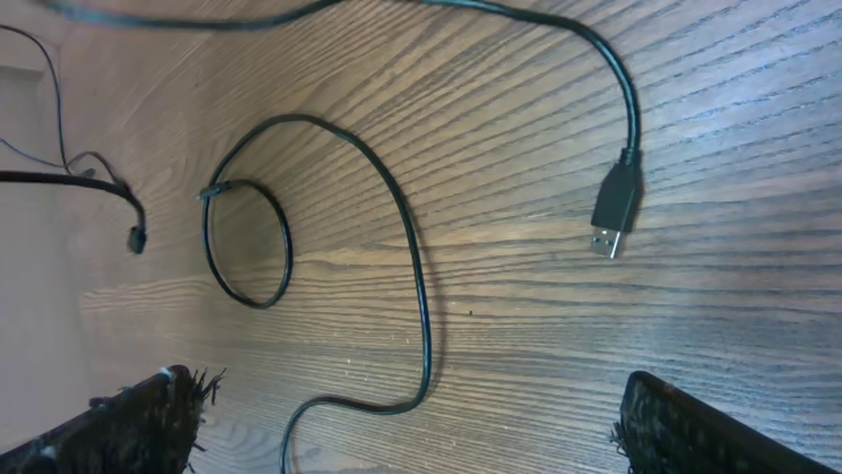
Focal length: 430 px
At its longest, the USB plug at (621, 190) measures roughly 4.8 centimeters.
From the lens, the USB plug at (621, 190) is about 19.2 centimeters away.
